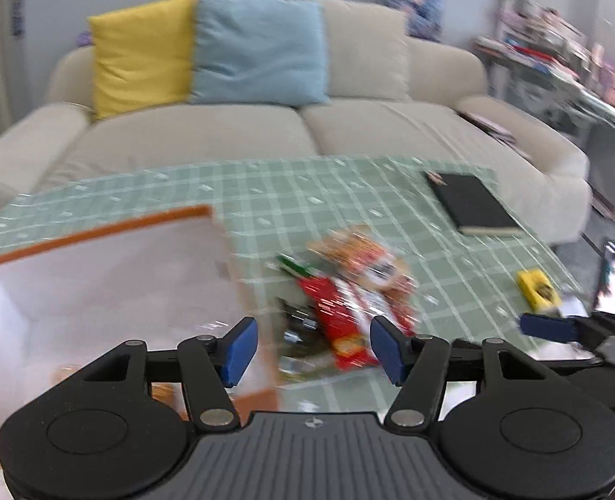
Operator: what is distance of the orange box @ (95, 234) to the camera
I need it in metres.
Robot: approx. 0.282 m
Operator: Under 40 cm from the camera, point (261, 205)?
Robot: no
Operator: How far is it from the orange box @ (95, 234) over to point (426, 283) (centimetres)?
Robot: approx. 40.8 cm
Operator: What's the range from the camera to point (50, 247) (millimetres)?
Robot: approx. 263 mm
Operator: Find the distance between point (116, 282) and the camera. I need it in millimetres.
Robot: approx. 326 mm
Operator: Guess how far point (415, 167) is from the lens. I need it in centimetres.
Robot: approx. 67.6 cm
